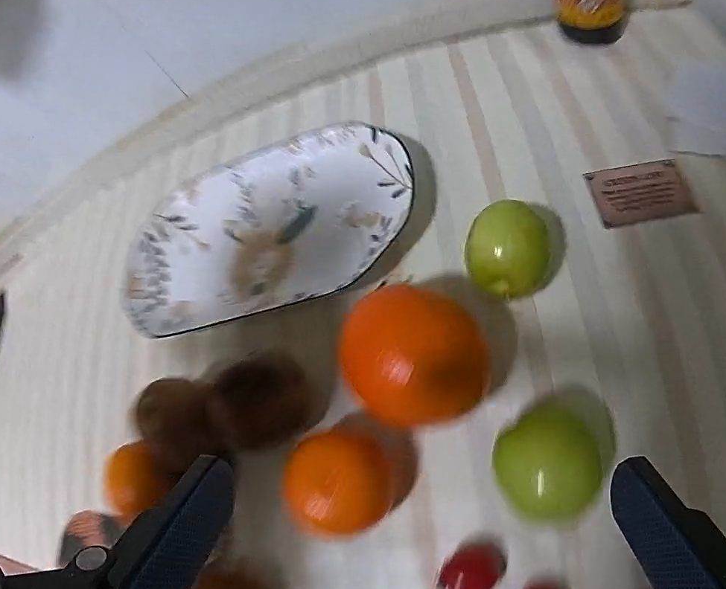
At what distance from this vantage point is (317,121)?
0.414 meters

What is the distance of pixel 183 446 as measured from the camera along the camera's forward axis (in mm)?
265

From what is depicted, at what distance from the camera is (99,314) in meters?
0.440

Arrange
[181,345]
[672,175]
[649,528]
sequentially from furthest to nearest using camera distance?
[181,345] > [672,175] > [649,528]

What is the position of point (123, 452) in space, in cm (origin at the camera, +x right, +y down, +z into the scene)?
(-16.9, 10.4, 27.5)

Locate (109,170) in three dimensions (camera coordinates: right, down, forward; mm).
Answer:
(-320, -158, 502)

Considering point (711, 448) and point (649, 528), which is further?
point (711, 448)

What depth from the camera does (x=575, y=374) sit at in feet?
0.797

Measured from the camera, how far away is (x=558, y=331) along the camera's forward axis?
10.13 inches

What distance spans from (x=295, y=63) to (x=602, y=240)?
327 mm

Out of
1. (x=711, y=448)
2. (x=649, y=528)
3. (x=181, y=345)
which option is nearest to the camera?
(x=649, y=528)

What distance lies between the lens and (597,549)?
0.199m

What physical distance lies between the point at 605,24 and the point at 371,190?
0.819 ft

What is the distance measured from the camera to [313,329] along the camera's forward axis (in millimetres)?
322

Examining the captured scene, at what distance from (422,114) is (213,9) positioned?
0.222 meters

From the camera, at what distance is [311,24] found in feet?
1.254

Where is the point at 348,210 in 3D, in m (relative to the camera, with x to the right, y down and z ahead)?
(-0.011, -0.062, 0.342)

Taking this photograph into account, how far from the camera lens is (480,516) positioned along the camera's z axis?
23.2 centimetres

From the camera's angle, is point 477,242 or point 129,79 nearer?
point 477,242

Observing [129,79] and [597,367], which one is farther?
[129,79]

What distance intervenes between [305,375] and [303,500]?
10.0 cm

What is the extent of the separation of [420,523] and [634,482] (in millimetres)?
182

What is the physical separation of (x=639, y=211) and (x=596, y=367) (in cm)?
11.4
